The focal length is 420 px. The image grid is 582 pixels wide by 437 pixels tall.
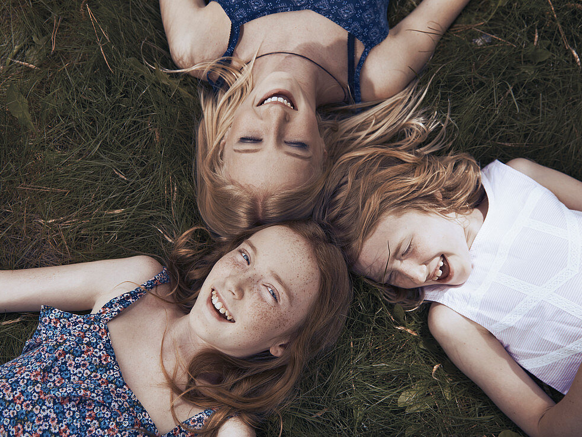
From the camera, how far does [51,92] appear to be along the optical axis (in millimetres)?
2801

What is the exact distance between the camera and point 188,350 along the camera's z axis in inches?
89.9

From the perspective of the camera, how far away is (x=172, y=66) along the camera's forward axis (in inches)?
115

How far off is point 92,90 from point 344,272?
2.03 metres

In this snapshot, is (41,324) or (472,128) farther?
(472,128)

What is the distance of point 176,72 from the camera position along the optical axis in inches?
110

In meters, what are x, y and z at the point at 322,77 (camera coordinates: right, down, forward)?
(0.19, -0.86, 2.58)

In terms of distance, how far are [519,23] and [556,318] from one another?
194cm

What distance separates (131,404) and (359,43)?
2.43 meters

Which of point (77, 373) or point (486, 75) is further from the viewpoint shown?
point (486, 75)

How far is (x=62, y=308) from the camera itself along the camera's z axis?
2382mm

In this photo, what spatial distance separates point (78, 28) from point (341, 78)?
5.84 ft

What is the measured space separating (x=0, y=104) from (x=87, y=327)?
1.65 meters

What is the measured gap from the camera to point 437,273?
2375 mm

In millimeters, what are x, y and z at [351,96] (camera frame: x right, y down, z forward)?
(395, -793, 2758)

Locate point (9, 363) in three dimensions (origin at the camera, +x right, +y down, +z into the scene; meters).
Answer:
(-1.44, 0.74, 2.18)

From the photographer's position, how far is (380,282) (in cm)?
251

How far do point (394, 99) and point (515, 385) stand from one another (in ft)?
5.94

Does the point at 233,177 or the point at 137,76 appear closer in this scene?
the point at 233,177

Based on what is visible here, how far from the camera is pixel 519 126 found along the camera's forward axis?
2.80 m

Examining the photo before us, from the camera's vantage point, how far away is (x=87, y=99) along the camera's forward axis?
110 inches
